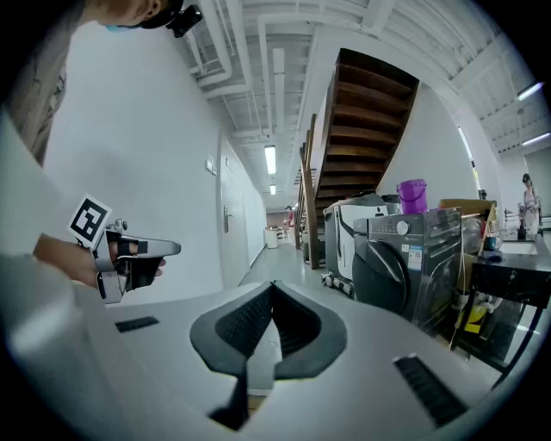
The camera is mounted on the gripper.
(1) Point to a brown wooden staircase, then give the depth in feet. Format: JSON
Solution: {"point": [362, 112], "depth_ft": 3.7}
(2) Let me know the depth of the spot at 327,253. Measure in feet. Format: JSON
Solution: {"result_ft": 5.2}
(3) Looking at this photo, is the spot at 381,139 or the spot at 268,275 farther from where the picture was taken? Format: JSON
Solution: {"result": "spot at 268,275"}
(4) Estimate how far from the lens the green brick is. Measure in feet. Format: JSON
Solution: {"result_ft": null}
